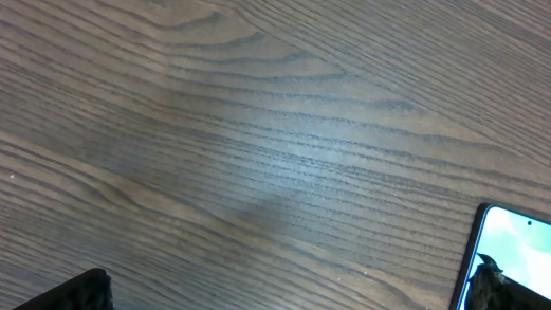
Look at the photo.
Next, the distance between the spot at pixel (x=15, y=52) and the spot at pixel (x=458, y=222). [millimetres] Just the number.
315
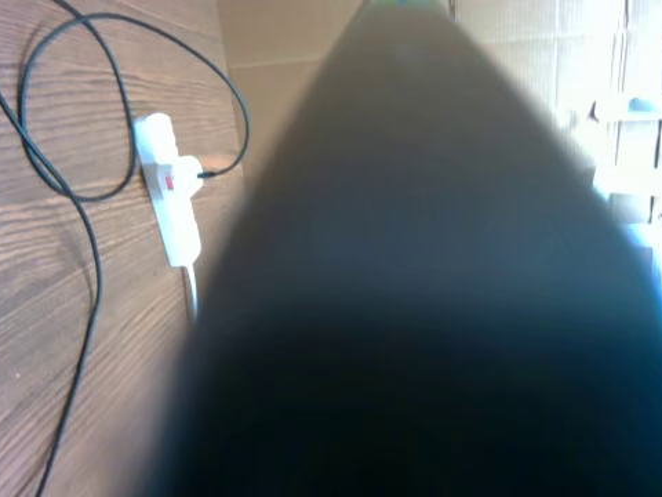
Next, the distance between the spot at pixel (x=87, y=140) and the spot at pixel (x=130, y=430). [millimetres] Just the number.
332
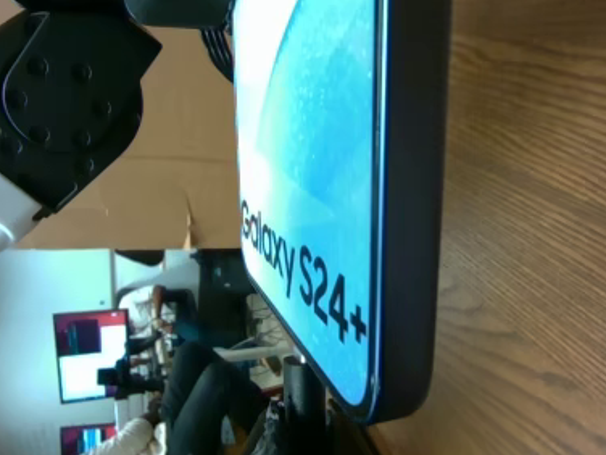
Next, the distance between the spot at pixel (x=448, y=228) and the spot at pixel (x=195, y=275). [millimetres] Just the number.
3390
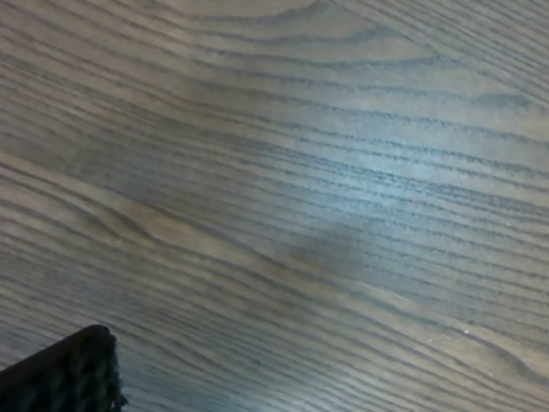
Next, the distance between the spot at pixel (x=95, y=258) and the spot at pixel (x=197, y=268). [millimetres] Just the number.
45
